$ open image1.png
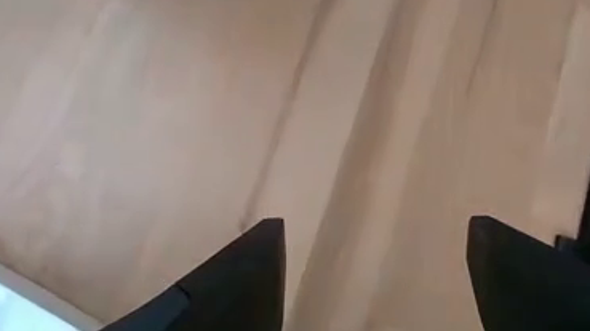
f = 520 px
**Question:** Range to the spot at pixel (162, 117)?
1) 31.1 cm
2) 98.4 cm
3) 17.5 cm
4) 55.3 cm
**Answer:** 1) 31.1 cm

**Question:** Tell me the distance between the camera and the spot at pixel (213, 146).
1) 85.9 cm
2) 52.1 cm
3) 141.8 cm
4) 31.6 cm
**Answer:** 4) 31.6 cm

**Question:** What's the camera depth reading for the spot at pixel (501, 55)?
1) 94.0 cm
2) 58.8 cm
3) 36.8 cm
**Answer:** 3) 36.8 cm

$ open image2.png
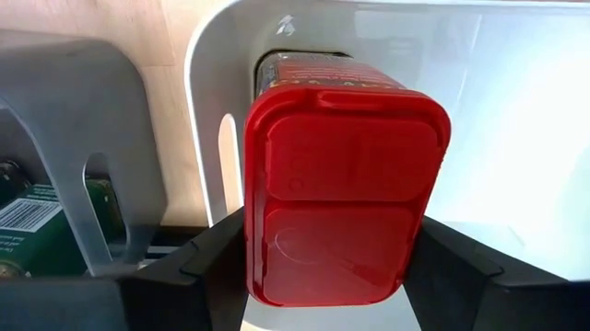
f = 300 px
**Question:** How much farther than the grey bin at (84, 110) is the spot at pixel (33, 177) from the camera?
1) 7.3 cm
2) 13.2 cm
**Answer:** 1) 7.3 cm

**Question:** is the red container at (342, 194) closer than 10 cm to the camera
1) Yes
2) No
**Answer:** 1) Yes

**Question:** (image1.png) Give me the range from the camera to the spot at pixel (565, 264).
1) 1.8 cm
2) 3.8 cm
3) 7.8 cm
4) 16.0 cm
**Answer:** 3) 7.8 cm

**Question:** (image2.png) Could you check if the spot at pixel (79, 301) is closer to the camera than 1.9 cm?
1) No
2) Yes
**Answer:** 1) No

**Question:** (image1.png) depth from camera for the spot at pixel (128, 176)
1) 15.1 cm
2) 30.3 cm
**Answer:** 2) 30.3 cm

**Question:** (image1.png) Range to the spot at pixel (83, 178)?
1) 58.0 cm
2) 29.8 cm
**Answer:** 2) 29.8 cm

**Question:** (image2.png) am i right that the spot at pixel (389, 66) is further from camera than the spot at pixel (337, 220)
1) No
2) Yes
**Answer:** 2) Yes

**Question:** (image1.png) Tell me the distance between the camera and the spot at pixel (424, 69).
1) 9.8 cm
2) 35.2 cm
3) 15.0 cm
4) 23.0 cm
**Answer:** 2) 35.2 cm

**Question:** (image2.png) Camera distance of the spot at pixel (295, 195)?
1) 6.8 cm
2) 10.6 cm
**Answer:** 1) 6.8 cm

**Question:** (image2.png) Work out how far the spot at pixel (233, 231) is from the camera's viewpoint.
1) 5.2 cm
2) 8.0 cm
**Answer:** 2) 8.0 cm

